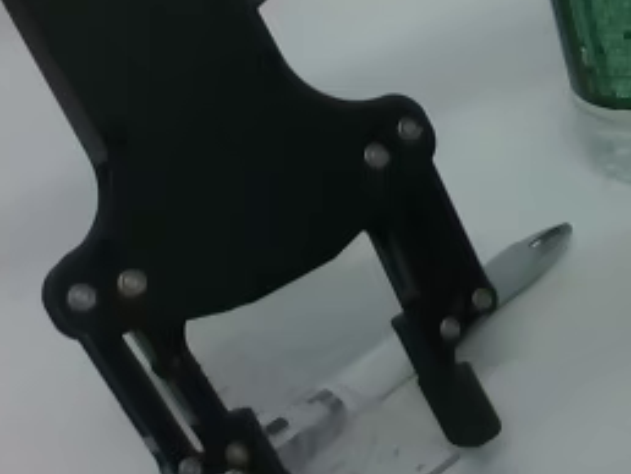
Relative to the camera, the pen at (519, 274) sits at a depth of 39.4 cm.
In this image, the depth of the point at (191, 250) is roughly 28.7 cm.
The distance from the point at (191, 250) to the pen at (519, 274) is 13.2 cm.
From the point at (152, 199) to the point at (116, 59) it is 2.7 cm.
The range from the camera to the point at (152, 199) is 28.6 cm.
The range from the camera to the point at (116, 59) is 28.3 cm.
Measured point to point, the point at (169, 37) and the point at (123, 328) are 5.6 cm apart.
